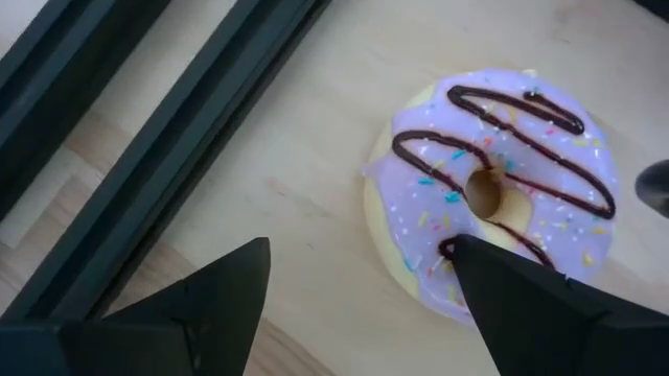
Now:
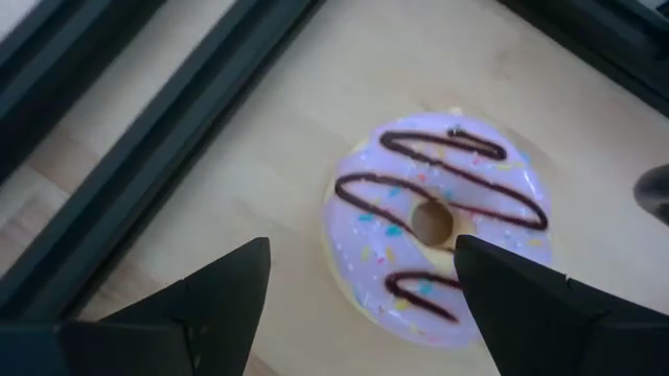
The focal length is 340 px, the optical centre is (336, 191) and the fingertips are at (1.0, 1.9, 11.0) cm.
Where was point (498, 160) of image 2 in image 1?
[574, 134]
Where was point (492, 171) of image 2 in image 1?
[566, 145]
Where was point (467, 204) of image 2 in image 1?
[528, 178]
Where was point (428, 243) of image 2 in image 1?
[479, 215]
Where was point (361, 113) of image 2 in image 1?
[399, 81]
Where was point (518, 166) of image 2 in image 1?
[594, 144]
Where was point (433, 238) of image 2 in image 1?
[482, 211]
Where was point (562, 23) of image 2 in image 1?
out of view
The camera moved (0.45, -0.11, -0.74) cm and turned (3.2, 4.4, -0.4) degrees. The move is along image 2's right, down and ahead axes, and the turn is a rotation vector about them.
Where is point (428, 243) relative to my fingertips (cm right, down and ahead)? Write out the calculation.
Same point in image 1: (479, 215)
Lens distortion: small
Corrected for the turn = (479, 215) rotated by (-3.2, -4.4, 0.4) degrees = (450, 234)
Parallax in x = 450 - 428 = 22 px
Pixels from centre = 450 - 336 = 114 px
Depth = (focal length * move right - pixels from centre * move ahead) / parallax = (340 * 0.45 - 114 * (-0.74)) / 22 = (153 - (-84.36)) / 22 = 237.36 / 22 = 10.8 cm
Right of the camera = (x - centre x) * depth / focal length = (428 - 336) * 10.8 / 340 = 2.9 cm
Down from the camera = (y - centre y) * depth / focal length = (243 - 191) * 10.8 / 340 = 1.7 cm
Offset = (right, down, depth) - fingertips = (2.9, 1.7, 10.8) - (1.0, 1.9, 11.0) = (1.9, -0.2, -0.2) cm
Between the fingers? yes
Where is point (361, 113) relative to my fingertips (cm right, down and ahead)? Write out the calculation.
Same point in image 1: (399, 81)
Lens distortion: small, but there's too little parallax to triangulate reliably
Depth by eye ≈ 14.9 cm
Right of the camera = (x - centre x) * depth / focal length = (361 - 336) * 14.9 / 340 = 1.1 cm
Down from the camera = (y - centre y) * depth / focal length = (113 - 191) * 14.9 / 340 = -3.4 cm
Offset = (right, down, depth) - fingertips = (1.1, -3.4, 14.9) - (1.0, 1.9, 11.0) = (0.1, -5.3, 3.9) cm
Between the fingers? no
